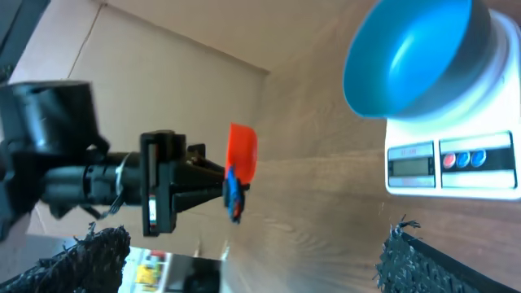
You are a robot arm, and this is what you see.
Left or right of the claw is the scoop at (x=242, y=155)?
left
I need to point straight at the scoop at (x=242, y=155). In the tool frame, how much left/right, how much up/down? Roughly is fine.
left by 2 cm, down by 4 cm
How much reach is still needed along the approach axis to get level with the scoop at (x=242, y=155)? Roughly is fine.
15 cm
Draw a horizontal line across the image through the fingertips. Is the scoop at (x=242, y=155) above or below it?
above
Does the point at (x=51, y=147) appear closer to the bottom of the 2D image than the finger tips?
no
